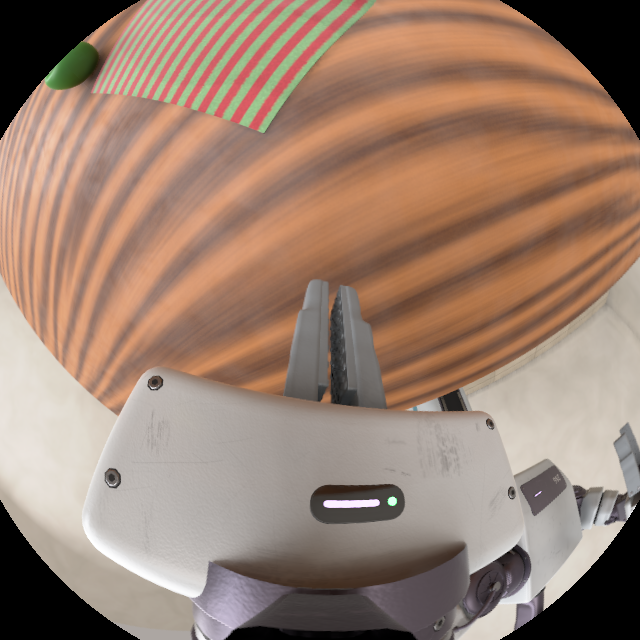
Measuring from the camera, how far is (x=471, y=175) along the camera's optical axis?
0.364 feet

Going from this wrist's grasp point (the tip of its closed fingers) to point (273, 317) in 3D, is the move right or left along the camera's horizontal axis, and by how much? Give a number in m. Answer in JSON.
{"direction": "left", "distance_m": 0.048}

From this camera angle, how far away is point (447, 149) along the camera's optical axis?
0.337 ft

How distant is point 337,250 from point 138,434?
0.510 ft

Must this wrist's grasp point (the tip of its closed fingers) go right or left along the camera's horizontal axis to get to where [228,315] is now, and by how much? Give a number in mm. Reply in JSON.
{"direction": "left", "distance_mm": 92}

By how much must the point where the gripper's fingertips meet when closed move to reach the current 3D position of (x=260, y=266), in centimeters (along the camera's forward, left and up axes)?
(2.2, 5.3, 1.9)

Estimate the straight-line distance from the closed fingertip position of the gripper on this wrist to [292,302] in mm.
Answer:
52

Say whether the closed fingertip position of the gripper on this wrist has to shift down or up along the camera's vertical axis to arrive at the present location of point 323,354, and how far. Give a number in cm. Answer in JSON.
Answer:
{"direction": "down", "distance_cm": 3.6}

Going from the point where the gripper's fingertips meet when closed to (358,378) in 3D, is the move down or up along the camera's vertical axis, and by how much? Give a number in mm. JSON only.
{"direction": "down", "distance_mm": 43}

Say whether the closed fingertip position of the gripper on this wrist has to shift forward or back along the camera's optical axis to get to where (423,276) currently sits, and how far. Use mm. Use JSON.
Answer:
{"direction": "forward", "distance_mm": 22}

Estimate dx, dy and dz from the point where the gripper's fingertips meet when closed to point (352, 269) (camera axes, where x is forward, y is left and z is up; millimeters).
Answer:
(22, -19, 16)

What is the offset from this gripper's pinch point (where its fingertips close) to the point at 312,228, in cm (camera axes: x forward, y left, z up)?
(0.3, 1.2, 4.1)

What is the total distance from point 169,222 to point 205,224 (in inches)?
1.42

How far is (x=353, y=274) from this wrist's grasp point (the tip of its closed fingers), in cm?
3.4

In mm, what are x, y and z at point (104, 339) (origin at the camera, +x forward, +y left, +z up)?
(233, 344, -31)

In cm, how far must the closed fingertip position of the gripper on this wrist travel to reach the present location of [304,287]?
3.8

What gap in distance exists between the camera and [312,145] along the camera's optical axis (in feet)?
0.364

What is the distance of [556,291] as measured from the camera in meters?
0.159

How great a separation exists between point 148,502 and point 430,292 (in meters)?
0.207

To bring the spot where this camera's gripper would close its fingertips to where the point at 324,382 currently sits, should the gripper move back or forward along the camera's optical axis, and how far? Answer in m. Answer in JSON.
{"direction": "back", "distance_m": 0.076}
